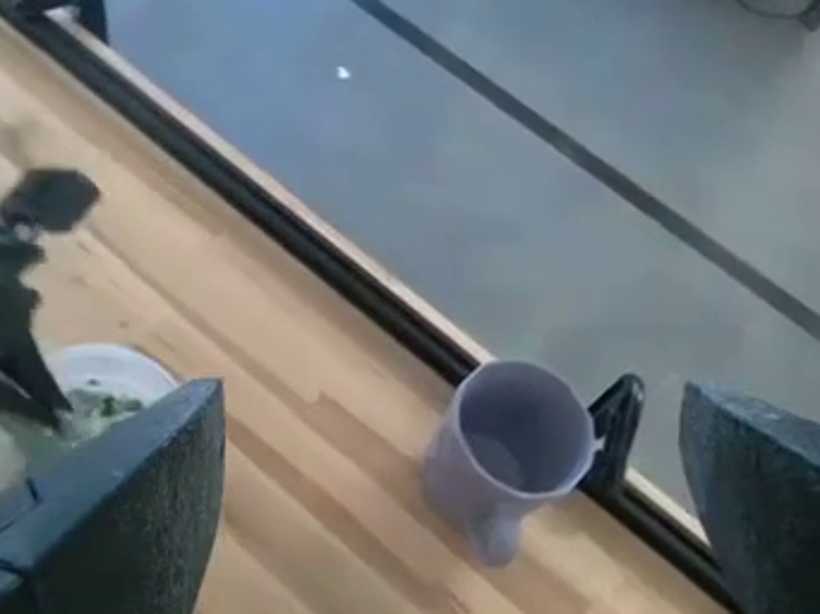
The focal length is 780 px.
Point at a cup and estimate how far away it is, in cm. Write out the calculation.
Pixel: (514, 444)
Edge pixels: (446, 516), (564, 384)
Apparent size = √((564 − 446)² + (516 − 384)²) = 177 px
True size ≈ 11.2 cm
Depth = focal length × true size / apparent size = 780 × 11.2 / 177 = 49.4 cm
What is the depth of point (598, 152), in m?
2.056
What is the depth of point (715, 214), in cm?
202.7
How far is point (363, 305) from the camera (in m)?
0.590
